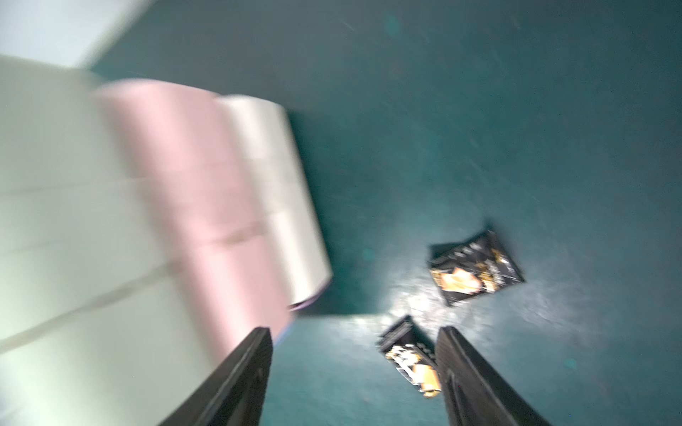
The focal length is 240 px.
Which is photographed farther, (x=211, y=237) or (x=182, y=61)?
(x=182, y=61)

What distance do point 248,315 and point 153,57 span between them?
41.1cm

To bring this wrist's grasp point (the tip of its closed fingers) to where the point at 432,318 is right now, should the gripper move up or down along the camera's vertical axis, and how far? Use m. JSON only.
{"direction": "down", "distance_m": 0.059}

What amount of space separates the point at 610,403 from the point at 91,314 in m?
0.391

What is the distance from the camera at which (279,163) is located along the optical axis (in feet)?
0.783

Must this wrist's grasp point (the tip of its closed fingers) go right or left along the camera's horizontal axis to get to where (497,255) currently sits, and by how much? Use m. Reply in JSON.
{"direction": "right", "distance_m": 0.135}

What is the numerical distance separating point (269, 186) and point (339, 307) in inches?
6.96

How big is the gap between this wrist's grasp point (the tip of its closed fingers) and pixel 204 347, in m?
0.113

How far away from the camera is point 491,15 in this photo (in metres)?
0.198

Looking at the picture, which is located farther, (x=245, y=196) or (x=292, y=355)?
(x=292, y=355)

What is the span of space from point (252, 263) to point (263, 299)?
0.096 ft

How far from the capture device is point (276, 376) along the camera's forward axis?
1.261ft

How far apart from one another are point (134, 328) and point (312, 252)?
0.517 ft

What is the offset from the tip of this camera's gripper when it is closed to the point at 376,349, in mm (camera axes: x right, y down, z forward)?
(38, 111, 207)

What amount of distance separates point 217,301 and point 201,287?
0.015 m

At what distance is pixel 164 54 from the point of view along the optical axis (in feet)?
1.164

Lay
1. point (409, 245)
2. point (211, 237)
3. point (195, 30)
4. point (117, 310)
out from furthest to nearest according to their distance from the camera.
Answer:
point (195, 30)
point (409, 245)
point (211, 237)
point (117, 310)

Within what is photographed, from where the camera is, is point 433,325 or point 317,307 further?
point 317,307

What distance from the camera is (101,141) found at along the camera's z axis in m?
0.126

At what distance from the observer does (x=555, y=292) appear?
8.48 inches

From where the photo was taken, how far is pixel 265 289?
199mm

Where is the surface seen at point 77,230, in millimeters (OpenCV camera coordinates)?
(-123, 8, 111)

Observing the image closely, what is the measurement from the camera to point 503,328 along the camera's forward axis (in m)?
0.238

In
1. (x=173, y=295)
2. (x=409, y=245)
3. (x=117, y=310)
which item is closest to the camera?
(x=117, y=310)

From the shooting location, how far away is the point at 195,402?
61 mm

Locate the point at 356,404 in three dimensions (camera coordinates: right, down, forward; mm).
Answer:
(19, 251, 333)

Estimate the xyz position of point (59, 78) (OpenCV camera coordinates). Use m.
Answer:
(-0.136, -0.060, 0.115)
